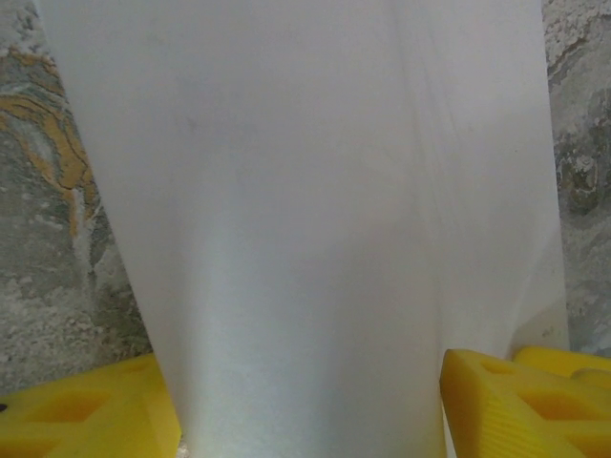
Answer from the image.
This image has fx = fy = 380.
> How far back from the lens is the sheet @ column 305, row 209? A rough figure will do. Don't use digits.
eighty-four millimetres
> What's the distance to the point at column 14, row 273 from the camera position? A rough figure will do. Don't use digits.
seventy-nine millimetres
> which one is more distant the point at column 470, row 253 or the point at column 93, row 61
the point at column 470, row 253
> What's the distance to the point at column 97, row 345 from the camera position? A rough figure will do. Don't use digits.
eighty-six millimetres
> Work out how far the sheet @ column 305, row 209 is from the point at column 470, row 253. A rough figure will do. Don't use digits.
seventy-five millimetres
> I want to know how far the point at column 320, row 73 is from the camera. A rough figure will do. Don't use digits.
ninety-five millimetres
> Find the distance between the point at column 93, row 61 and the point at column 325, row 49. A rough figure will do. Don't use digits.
fifty-four millimetres
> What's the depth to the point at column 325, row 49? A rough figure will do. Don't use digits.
ninety-six millimetres
